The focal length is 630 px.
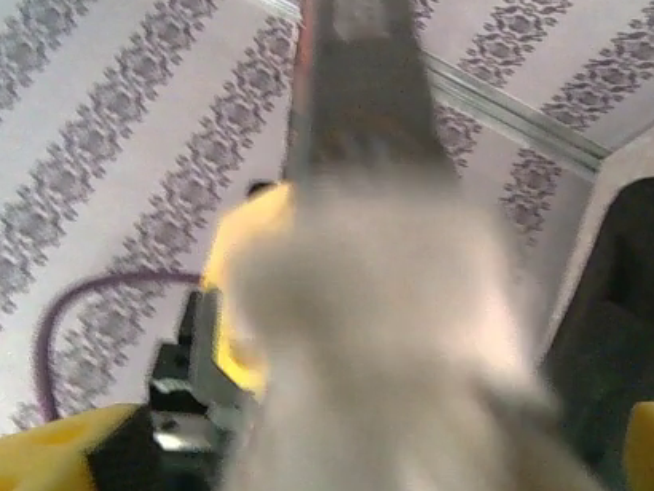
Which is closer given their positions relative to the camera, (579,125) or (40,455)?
(40,455)

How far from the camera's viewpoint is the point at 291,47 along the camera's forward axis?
852 mm

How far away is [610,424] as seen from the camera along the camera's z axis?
0.330 metres

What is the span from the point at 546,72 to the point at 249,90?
388 mm

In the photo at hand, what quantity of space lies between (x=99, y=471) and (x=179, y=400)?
159 millimetres

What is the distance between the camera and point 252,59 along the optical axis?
839 millimetres

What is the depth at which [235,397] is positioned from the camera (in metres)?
0.211

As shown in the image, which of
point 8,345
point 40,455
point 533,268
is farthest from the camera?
point 533,268

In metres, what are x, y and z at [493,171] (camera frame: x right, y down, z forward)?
(0.234, -0.104, 0.861)

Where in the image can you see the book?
(359, 78)

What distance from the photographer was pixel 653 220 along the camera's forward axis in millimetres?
404

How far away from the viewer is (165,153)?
0.795 metres

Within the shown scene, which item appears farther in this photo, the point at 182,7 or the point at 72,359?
the point at 182,7

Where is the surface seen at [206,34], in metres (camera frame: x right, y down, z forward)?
(-0.160, -0.282, 0.837)

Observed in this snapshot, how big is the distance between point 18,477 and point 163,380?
158mm

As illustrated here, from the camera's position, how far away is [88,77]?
80.1 cm

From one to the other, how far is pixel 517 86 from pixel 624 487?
630mm

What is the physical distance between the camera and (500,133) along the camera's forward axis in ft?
2.867
